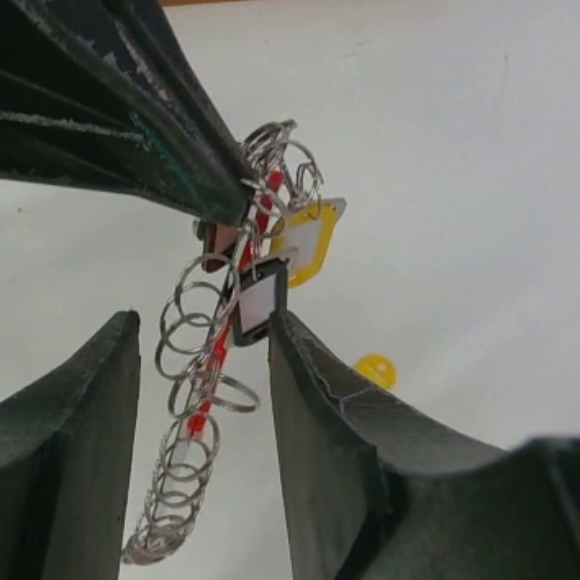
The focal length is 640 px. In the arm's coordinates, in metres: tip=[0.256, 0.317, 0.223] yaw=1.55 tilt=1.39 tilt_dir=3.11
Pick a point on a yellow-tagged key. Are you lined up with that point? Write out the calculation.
Yellow-tagged key: pixel (302, 243)
Spot straight below the gripper: (197, 383)
Gap right in the picture ≈ 0.030 m
Gap up in the picture ≈ 0.037 m
Picture right, in the arm's axes = (cos(yaw), sin(yaw)) = (cos(1.55), sin(1.55)) = (0.021, 1.000)
Picture up, in the arm's axes = (-sin(yaw), cos(yaw)) = (-1.000, 0.021)
Move = gap right * picture right + gap up * picture up = 0.030 * (0.021, 1.000) + 0.037 * (-1.000, 0.021) = (-0.036, 0.031) m
New position = tip + move = (0.256, 0.317) + (-0.036, 0.031) = (0.220, 0.348) m
Length of the move = sqrt((-0.036)^2 + 0.031^2) = 0.048 m
Lined up (within 0.02 m)? 0.048 >= 0.02, so no
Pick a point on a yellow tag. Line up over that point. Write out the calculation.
Yellow tag: pixel (374, 362)
Spot straight below the gripper: (197, 383)
Gap right in the picture ≈ 0.107 m
Gap up in the picture ≈ 0.062 m
Picture right, in the arm's axes = (cos(yaw), sin(yaw)) = (cos(1.55), sin(1.55)) = (0.021, 1.000)
Picture up, in the arm's axes = (-sin(yaw), cos(yaw)) = (-1.000, 0.021)
Move = gap right * picture right + gap up * picture up = 0.107 * (0.021, 1.000) + 0.062 * (-1.000, 0.021) = (-0.060, 0.108) m
New position = tip + move = (0.256, 0.317) + (-0.060, 0.108) = (0.196, 0.425) m
Length of the move = sqrt((-0.060)^2 + 0.108^2) = 0.124 m
Already lined up (within 0.02 m)? 0.124 >= 0.02, so no
